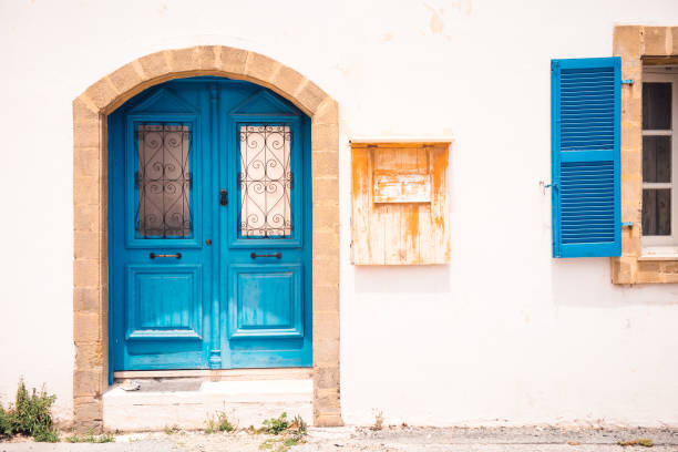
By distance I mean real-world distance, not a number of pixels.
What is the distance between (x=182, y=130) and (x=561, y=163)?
2.87 m

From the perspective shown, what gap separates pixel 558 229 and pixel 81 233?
11.3 ft

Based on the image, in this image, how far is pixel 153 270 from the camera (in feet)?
14.6

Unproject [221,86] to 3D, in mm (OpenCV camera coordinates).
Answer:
(-919, -1082, 4492)

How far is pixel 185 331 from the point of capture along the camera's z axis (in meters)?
4.46

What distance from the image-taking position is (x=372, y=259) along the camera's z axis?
13.7ft

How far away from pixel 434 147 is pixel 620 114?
140 cm

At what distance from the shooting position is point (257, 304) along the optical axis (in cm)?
450

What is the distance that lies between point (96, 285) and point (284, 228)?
1.42 meters

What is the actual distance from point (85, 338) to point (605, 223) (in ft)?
12.7

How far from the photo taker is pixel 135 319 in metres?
4.44

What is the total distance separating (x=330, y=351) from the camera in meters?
4.19

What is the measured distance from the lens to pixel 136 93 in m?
4.27

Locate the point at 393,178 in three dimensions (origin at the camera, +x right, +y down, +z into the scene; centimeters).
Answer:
(40, -34, 417)

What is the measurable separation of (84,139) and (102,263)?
0.90 meters

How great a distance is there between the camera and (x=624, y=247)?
4.25 m

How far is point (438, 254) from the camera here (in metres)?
4.18

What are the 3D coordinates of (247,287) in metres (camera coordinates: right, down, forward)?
(-0.71, 0.48, 4.50)
